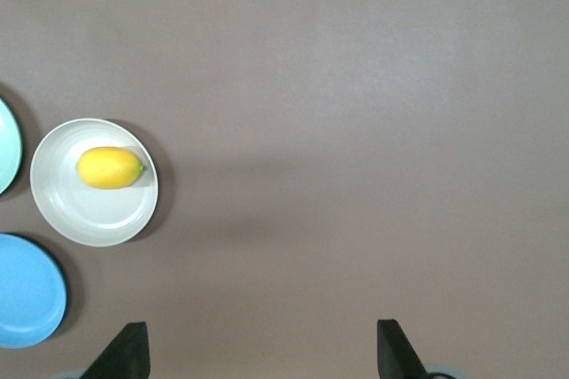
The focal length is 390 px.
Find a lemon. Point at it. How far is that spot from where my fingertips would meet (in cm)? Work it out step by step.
Where the fingertips would meet: pixel (264, 326), depth ≈ 16.4 cm
Lemon: pixel (105, 167), depth ≈ 53.7 cm
Ahead = object depth - fingertip depth = 53.7 - 16.4 = 37.3 cm
Right of the fingertips ≈ -24.6 cm
Down from the fingertips ≈ -8.4 cm
Total distance = sqrt(ahead^2 + right^2 + down^2) = sqrt(37.3^2 + (-24.6)^2 + (-8.4)^2) = 45.5 cm
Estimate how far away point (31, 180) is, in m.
0.596
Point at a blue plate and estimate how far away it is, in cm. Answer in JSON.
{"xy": [16, 288], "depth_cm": 64.9}
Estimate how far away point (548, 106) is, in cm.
55.5
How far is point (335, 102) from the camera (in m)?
0.572
